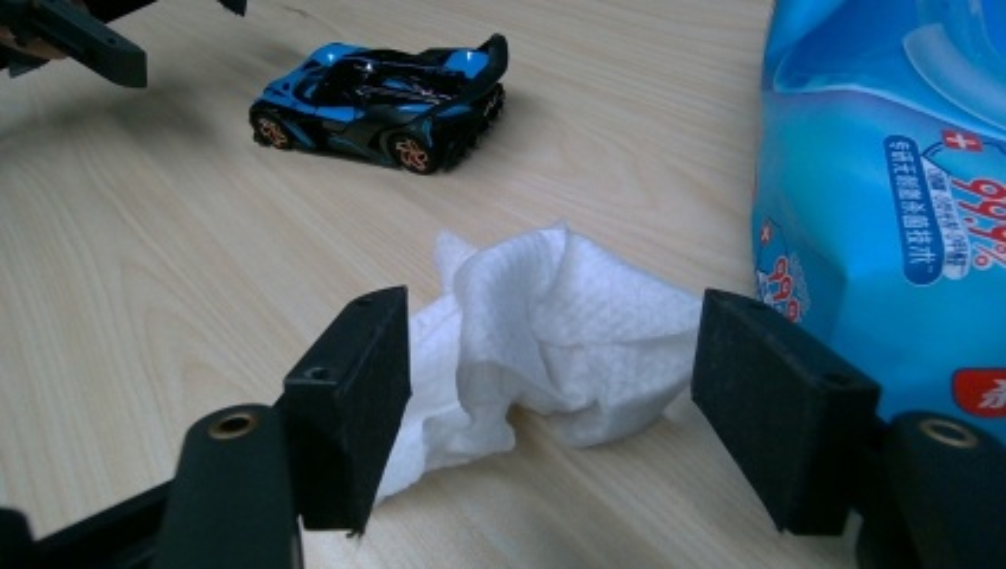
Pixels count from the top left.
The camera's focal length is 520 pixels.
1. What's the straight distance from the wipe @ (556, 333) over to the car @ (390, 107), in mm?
The vector from the wipe @ (556, 333) to the car @ (390, 107) has a length of 155 mm.
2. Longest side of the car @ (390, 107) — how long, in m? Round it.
Physically, the car @ (390, 107) is about 0.13 m in length.
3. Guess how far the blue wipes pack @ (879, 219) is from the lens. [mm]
The depth of the blue wipes pack @ (879, 219) is 105 mm.
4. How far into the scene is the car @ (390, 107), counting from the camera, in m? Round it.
The camera sees the car @ (390, 107) at a depth of 0.23 m.
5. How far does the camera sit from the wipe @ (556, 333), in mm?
Relative to the camera, the wipe @ (556, 333) sits at a depth of 121 mm.
